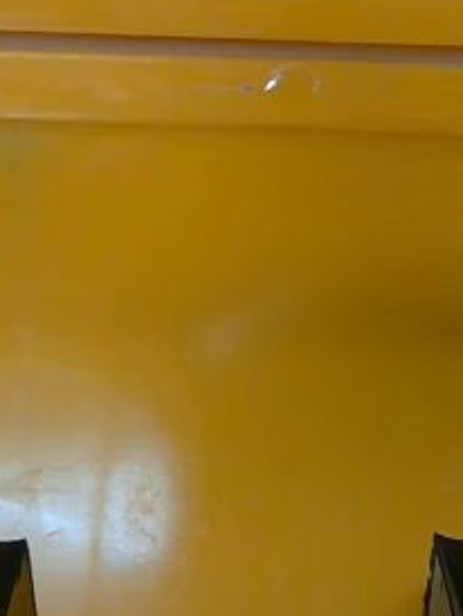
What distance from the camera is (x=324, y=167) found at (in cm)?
25.2

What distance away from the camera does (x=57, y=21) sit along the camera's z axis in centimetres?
17.3

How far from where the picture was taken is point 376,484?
0.983 feet

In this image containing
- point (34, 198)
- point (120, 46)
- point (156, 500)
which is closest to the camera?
point (120, 46)

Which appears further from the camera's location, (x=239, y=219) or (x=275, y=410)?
(x=275, y=410)

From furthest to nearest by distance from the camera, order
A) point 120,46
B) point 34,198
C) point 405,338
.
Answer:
point 405,338 > point 34,198 > point 120,46

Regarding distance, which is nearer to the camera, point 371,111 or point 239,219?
point 371,111

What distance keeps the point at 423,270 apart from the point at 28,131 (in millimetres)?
123

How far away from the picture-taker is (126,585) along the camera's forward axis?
31.3cm

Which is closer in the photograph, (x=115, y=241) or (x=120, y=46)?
(x=120, y=46)

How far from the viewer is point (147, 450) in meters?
0.291

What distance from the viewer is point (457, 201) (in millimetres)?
258

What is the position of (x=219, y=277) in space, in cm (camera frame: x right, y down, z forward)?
(-0.4, -1.0, 26.6)

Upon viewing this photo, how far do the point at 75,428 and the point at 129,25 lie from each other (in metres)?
0.150

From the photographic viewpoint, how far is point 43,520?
301 mm

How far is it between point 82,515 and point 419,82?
0.614ft

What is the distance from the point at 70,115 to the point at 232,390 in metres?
0.125

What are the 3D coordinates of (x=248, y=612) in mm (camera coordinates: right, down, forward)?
(6, 101, 320)

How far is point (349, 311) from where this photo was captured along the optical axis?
0.894ft

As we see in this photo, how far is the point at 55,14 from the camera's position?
6.78 inches

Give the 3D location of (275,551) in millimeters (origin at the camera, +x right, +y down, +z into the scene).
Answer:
(15, 79, 310)

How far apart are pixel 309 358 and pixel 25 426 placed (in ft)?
0.297
